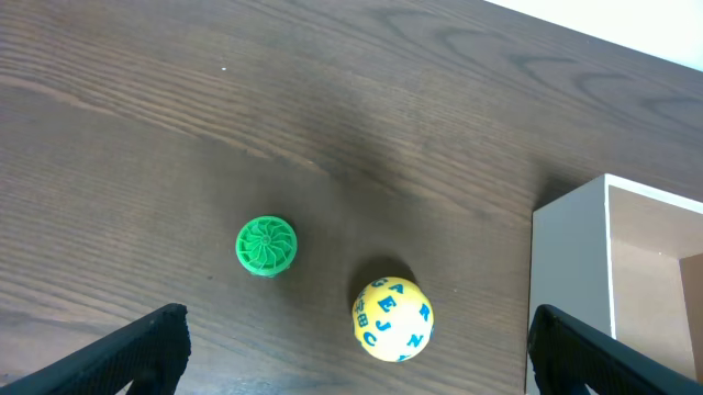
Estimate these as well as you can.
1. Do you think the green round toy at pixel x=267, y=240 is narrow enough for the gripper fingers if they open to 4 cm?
no
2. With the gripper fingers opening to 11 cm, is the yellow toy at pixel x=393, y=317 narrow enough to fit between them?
yes
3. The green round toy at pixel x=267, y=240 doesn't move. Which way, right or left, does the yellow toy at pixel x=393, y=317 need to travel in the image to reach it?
left
